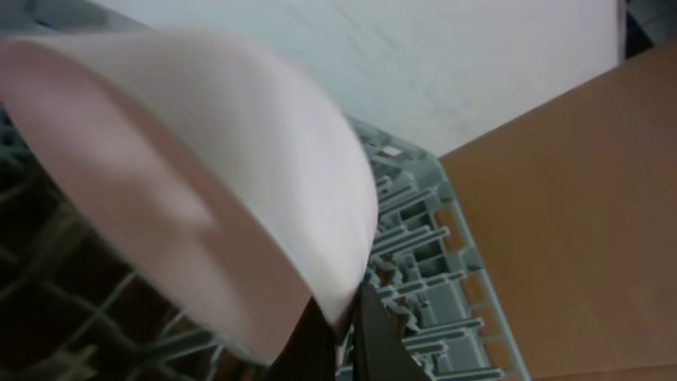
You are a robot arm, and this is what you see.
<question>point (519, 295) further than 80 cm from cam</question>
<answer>no</answer>
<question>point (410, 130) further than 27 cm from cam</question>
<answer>yes</answer>
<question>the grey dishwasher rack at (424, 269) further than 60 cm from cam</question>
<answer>no</answer>
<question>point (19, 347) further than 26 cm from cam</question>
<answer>no</answer>
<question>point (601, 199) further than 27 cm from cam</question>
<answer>yes</answer>
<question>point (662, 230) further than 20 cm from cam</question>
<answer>yes</answer>
